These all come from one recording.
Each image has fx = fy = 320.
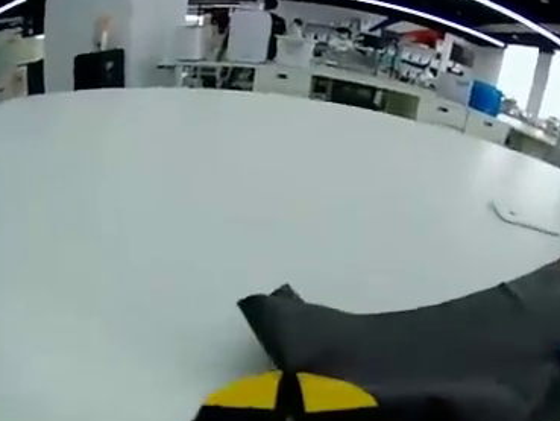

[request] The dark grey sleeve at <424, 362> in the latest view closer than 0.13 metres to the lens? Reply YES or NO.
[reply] NO
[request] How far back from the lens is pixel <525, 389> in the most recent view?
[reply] approx. 0.136 metres
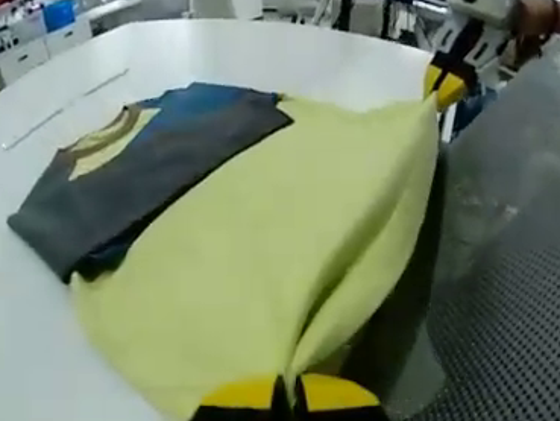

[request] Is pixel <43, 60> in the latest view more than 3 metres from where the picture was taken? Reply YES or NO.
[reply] NO
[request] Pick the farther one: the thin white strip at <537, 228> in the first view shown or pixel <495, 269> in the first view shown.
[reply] the thin white strip at <537, 228> in the first view shown
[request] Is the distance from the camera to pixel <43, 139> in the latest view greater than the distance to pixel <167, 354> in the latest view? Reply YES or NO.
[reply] YES
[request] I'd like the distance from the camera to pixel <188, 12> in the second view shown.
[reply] approx. 2.265 metres
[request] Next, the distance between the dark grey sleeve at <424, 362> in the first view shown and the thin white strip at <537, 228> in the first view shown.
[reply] approx. 0.364 metres
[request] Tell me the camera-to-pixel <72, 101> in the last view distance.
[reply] approx. 0.487 metres
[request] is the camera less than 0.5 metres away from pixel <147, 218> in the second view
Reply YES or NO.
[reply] YES
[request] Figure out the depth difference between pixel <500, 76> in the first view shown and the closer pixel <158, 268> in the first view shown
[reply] approx. 4.861 metres
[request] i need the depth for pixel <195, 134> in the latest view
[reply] approx. 0.341 metres
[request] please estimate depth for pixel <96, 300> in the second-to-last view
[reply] approx. 0.191 metres
